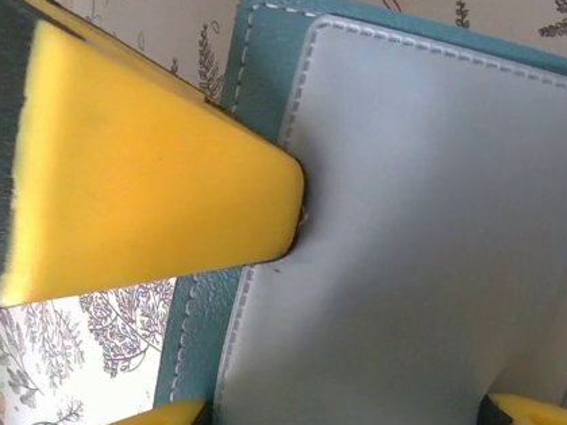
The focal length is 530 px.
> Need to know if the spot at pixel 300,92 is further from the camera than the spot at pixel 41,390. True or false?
false
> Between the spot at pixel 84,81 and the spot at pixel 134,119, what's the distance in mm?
approx. 7 millimeters
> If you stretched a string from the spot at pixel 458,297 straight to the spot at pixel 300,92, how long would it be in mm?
approx. 42 millimeters
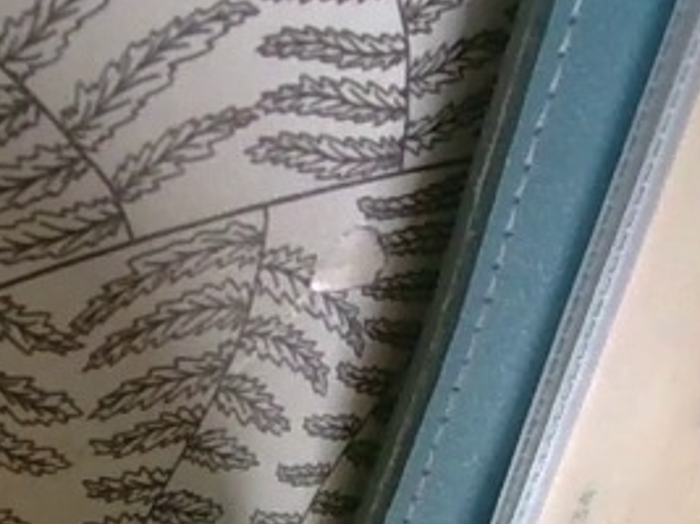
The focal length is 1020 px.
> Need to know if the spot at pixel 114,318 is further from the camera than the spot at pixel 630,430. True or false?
false
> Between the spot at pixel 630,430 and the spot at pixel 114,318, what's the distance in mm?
approx. 55 millimeters
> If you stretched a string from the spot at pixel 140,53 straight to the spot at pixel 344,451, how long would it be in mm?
approx. 46 millimeters
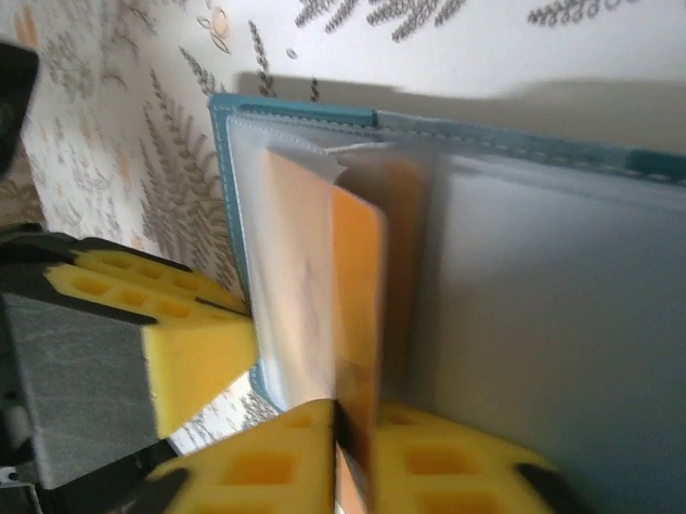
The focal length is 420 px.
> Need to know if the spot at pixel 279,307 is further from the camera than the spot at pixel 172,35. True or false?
false
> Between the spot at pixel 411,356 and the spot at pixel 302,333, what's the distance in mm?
approx. 32 millimeters
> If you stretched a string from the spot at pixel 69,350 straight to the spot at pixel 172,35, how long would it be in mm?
approx. 104 millimeters
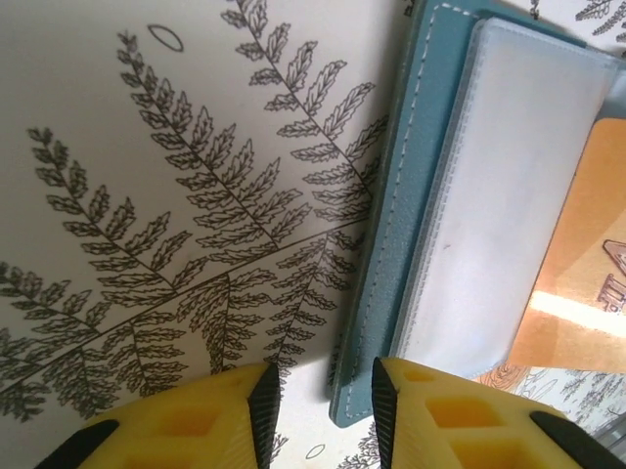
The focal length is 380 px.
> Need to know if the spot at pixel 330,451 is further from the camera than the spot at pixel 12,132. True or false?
true
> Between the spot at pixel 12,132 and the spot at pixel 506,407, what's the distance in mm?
approx. 86 millimeters
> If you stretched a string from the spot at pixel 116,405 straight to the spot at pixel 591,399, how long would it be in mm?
approx. 269 millimeters
